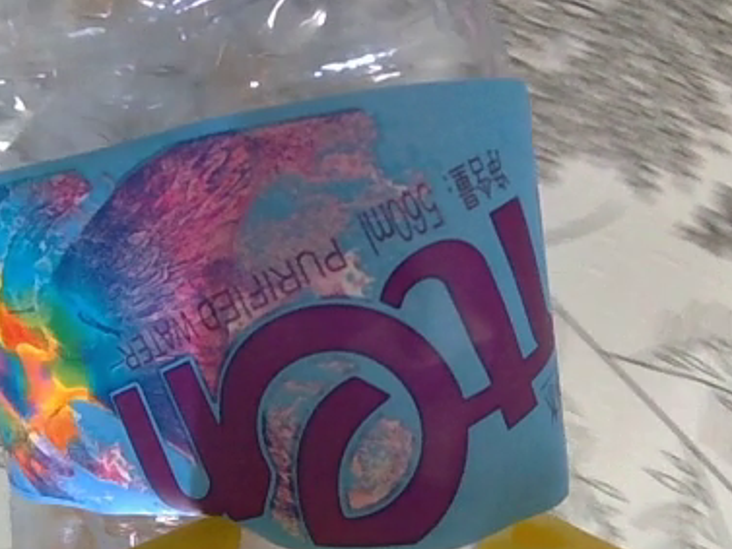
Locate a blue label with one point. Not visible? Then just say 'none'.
x=292, y=330
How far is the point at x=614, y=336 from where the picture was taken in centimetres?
Approximately 14.7 cm.
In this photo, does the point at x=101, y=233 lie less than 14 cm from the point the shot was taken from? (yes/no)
Yes.
